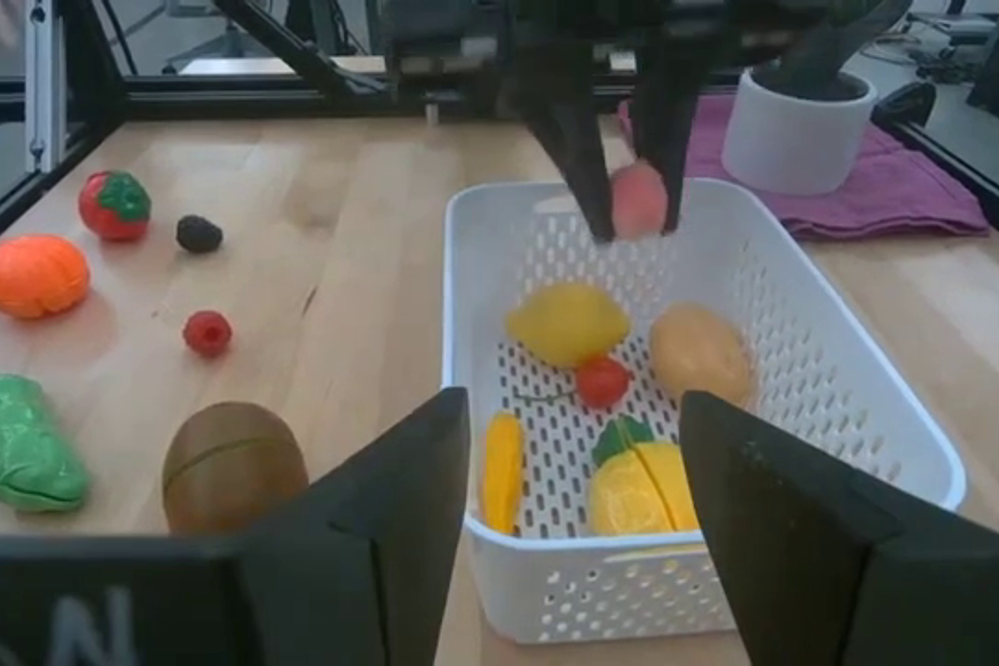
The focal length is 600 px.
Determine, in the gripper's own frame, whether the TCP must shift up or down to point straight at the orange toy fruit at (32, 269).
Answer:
down
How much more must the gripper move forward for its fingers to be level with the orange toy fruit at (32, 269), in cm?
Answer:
22.9
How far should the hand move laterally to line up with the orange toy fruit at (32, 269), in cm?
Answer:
left: 28.4
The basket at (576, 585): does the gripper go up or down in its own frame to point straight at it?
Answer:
down
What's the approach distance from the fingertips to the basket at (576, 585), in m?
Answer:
0.041
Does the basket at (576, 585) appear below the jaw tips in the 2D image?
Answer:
yes
